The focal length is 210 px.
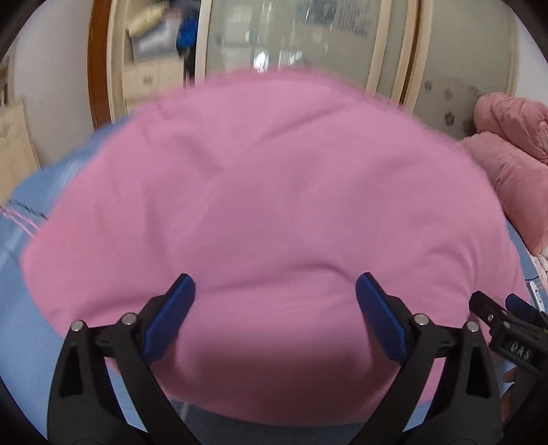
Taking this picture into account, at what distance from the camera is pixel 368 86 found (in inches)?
29.52

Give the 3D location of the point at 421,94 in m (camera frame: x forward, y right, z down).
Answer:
(0.713, 0.723, -0.614)

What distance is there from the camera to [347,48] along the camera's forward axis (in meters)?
0.653

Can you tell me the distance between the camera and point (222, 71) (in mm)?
783

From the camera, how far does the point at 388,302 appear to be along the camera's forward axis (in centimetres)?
7.7

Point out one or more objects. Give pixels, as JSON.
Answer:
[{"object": "pink garment", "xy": [267, 205]}]

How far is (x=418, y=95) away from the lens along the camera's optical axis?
722mm

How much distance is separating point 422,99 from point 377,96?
0.826ft

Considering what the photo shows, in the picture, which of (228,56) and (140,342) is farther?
(228,56)

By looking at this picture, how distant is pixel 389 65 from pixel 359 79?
185 millimetres

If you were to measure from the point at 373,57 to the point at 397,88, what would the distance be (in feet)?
0.663

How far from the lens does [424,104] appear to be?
29.27 inches

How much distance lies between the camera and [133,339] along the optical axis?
54 mm

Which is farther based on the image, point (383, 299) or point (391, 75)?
point (391, 75)

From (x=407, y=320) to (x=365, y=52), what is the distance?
1031mm

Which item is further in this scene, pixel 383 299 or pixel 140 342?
pixel 383 299

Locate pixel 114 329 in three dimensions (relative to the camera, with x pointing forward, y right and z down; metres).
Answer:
(0.055, -0.061, 0.042)

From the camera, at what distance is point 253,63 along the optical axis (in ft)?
2.474
